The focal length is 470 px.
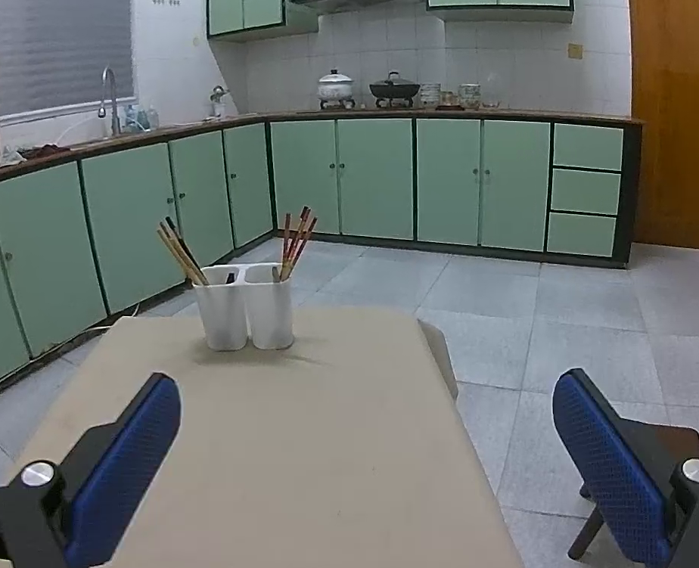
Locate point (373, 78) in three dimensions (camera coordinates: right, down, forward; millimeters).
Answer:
(154, -1369, 2888)

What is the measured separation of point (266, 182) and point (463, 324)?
5.338 feet

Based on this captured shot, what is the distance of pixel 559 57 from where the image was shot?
2.363 metres

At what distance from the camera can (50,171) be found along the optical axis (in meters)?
1.482

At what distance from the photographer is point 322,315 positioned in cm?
85.1

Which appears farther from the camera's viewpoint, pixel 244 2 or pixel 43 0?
pixel 244 2

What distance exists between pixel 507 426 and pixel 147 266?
1667 millimetres

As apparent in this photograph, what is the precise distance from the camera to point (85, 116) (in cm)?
209.6

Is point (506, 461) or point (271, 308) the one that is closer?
point (271, 308)

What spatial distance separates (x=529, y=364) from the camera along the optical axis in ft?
5.037

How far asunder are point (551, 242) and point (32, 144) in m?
2.744

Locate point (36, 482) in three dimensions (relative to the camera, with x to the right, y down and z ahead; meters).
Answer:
(-0.060, 0.039, 0.068)

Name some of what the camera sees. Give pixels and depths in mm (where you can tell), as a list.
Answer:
- white holder (254,305): 706 mm
- chopsticks (294,241)

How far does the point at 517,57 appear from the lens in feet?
8.102

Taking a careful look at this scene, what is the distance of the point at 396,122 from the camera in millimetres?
2409

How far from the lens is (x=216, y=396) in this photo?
62.7 cm

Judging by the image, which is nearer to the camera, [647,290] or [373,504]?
[373,504]

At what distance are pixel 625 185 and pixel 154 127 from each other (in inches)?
104.14
